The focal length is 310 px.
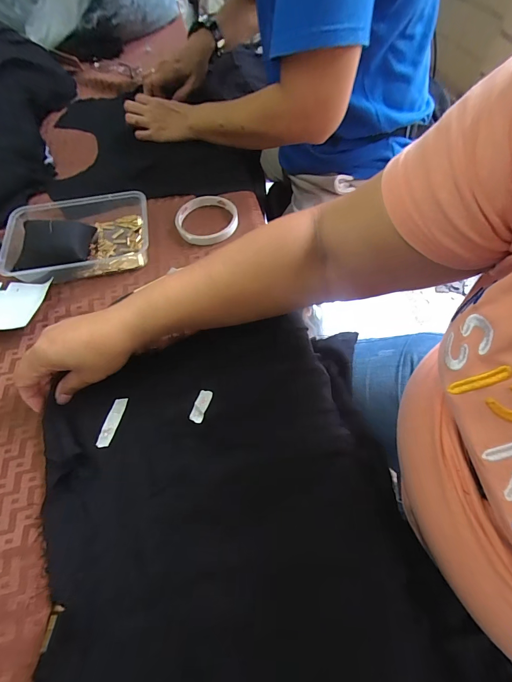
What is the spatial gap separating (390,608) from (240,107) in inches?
24.26

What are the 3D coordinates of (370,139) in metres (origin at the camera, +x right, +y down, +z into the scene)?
(0.199, -0.350, 0.546)

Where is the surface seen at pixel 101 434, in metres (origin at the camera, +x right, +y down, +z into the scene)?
(-0.147, 0.088, 0.299)

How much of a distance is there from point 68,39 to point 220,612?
3.747 feet

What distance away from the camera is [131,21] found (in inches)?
31.98

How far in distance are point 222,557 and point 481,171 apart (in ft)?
1.03

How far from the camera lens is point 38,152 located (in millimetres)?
520

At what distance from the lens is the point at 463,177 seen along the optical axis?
0.17 metres

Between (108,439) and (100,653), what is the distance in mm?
153

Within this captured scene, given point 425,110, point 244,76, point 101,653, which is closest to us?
point 101,653

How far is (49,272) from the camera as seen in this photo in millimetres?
367

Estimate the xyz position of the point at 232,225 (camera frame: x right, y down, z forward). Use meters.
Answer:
(-0.032, -0.155, 0.424)

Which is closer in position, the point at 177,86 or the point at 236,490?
the point at 236,490

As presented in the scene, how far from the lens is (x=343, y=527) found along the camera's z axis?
0.26 metres

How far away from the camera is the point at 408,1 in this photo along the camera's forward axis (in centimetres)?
41.9

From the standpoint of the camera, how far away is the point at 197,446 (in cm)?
28.9

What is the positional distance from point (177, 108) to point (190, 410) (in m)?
0.56

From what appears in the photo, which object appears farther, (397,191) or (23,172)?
(23,172)

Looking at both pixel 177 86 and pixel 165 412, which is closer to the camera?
pixel 165 412

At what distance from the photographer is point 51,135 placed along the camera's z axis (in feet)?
1.98

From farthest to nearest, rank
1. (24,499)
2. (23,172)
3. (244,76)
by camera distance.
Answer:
(244,76) → (23,172) → (24,499)

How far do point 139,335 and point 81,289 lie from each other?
168 mm

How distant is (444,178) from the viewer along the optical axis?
181 mm
